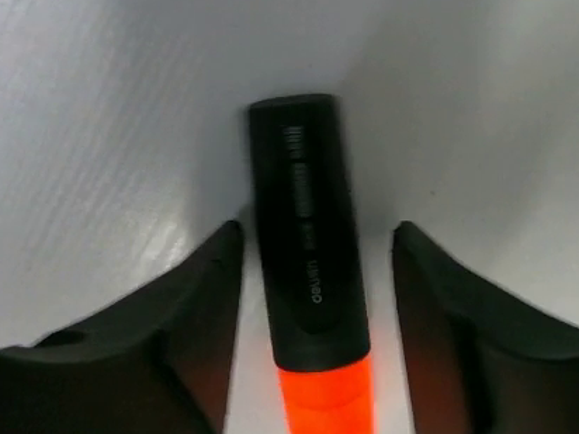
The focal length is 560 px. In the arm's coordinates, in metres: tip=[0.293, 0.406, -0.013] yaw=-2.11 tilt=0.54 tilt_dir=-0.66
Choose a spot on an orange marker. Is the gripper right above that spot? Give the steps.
Orange marker: at (300, 179)
Spot straight below the gripper: (317, 234)
Gap right in the picture ≈ -0.005 m
Gap up in the picture ≈ 0.020 m
Picture right, in the arm's axes = (cos(yaw), sin(yaw)) = (cos(-2.11), sin(-2.11)) = (-0.513, -0.858)
Picture up, in the arm's axes = (-sin(yaw), cos(yaw)) = (0.858, -0.513)
Move = gap right · picture right + gap up · picture up = -0.005 · (-0.513, -0.858) + 0.020 · (0.858, -0.513) = (0.020, -0.006) m
Target = tip + move = (0.293, 0.406) + (0.020, -0.006) = (0.313, 0.400) m
Distance to move = √(0.020² + (-0.006)²) = 0.021 m
Lined up (within 0.02 m)? 0.021 ≥ 0.02, so no
